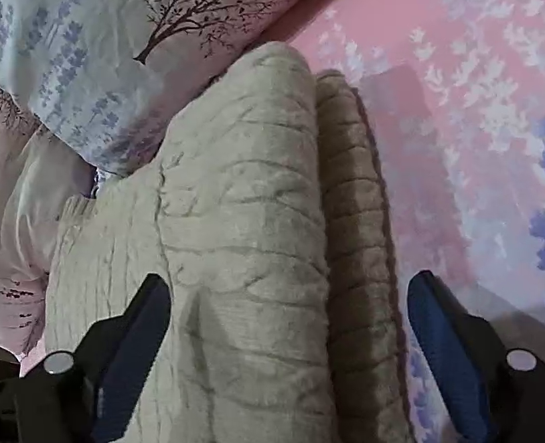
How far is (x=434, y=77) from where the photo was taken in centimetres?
13.2

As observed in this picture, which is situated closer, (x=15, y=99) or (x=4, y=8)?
(x=4, y=8)

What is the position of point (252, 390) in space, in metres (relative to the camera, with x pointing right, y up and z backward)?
(-0.005, -0.042, -0.095)

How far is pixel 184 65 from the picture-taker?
21.7 cm

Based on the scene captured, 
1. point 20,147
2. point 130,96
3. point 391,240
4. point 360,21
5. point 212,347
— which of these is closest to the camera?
point 212,347

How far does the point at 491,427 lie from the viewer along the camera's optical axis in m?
0.064

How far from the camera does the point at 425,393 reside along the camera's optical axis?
0.360ft

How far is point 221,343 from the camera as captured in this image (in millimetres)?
107

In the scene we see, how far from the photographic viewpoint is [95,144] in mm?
279

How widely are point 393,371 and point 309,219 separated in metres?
0.051

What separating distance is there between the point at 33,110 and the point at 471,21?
0.300m

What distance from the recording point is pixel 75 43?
0.658 ft

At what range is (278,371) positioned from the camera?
0.307ft

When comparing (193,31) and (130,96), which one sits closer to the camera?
(193,31)

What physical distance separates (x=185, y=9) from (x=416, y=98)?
0.124 meters

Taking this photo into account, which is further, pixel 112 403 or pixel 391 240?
pixel 391 240

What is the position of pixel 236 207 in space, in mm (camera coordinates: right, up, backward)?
(-10, 4, -115)

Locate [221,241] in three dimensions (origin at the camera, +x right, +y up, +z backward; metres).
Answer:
(-0.015, -0.006, -0.118)

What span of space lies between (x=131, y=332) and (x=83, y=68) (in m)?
0.190

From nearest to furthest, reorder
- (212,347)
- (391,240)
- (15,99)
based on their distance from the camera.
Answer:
(212,347), (391,240), (15,99)

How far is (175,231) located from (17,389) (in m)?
0.087

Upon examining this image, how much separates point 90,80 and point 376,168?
0.601 ft

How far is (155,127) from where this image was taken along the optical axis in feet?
0.859
